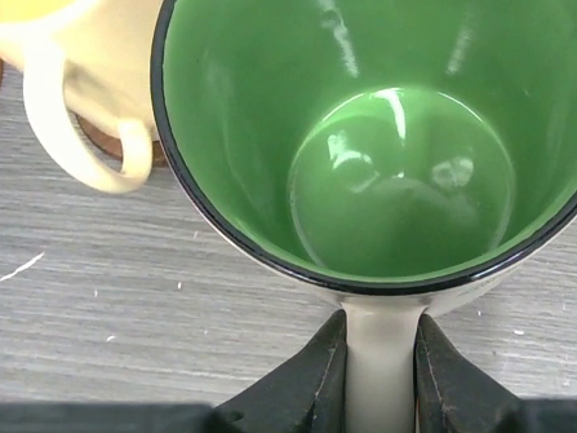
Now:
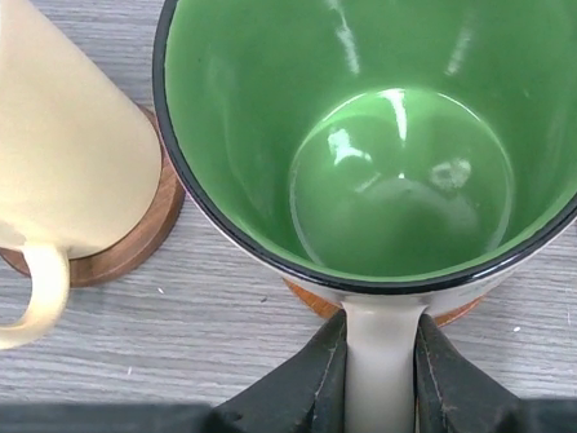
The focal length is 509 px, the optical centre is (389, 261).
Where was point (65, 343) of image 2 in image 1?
[142, 211]
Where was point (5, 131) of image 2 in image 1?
[133, 5]
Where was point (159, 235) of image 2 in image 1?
hidden
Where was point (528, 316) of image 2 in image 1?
hidden
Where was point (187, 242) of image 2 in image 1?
hidden
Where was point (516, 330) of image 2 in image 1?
hidden
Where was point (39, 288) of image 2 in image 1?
[130, 155]
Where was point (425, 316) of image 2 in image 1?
on the gripper
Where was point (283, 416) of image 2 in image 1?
on the gripper
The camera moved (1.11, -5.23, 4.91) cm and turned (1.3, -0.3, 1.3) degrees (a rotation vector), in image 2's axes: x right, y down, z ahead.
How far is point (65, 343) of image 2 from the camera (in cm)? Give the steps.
Match in image 1: (142, 211)
Lens distortion: small
Without the rotation = (142, 211) rotated by (-1.3, 0.3, -1.3) degrees = (145, 228)
Disparity in y = 228 - 343 = -115 px
Pixels from centre = 228 - 261 = -33 px
Depth = (focal length × move down - pixels from centre × move ahead) / disparity = (509 × (-5.23) - (-33) × 4.91) / (-115) = (-2662.07 - (-162.03)) / (-115) = -2500.04 / (-115) = 21.7 cm
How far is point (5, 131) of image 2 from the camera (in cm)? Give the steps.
Match in image 1: (133, 5)
Lens distortion: small
Without the rotation = (133, 5) rotated by (-1.3, 0.3, -1.3) degrees = (134, 26)
Disparity in x = 134 - 5 = 129 px
Pixels from centre = 134 - 389 = -255 px
Depth = (focal length × move right - pixels from centre × move ahead) / disparity = (509 × 1.11 - (-255) × 4.91) / 129 = (564.99 - (-1252.05)) / 129 = 1817.04 / 129 = 14.1 cm
